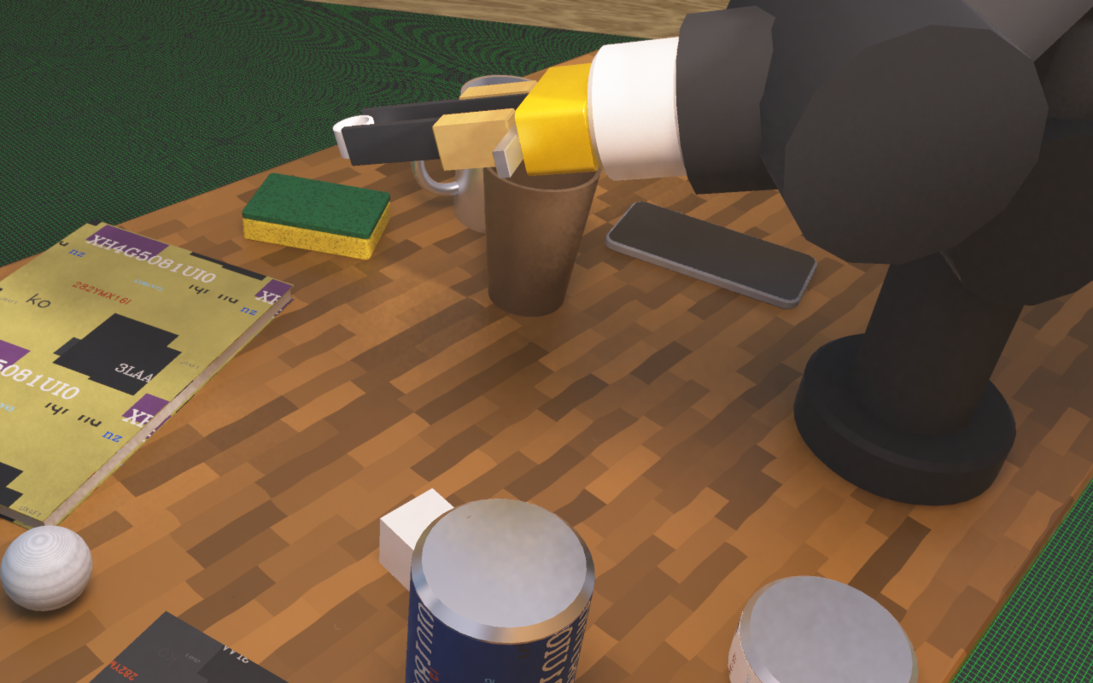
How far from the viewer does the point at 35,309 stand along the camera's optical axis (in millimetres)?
674

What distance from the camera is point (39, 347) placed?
64.6 centimetres

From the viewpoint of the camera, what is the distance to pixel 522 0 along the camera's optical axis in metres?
3.275

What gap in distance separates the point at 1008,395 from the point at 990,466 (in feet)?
0.413

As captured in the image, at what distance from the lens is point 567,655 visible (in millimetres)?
428

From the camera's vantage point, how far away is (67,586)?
49.9 cm

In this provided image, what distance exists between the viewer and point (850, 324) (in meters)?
0.780

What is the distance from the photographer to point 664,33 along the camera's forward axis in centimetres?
333.4

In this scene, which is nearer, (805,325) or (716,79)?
(716,79)

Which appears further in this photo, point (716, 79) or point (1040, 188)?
point (1040, 188)

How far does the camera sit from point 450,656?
1.362 ft

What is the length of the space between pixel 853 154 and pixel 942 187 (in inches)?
1.62

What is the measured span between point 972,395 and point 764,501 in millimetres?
135

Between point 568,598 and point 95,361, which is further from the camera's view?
point 95,361

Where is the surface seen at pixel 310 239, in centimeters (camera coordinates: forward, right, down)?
(77.1, -16.9, -7.3)

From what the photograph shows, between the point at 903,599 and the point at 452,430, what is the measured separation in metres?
0.272

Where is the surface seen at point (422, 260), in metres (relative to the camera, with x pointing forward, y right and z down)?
(0.785, -0.091, -0.059)

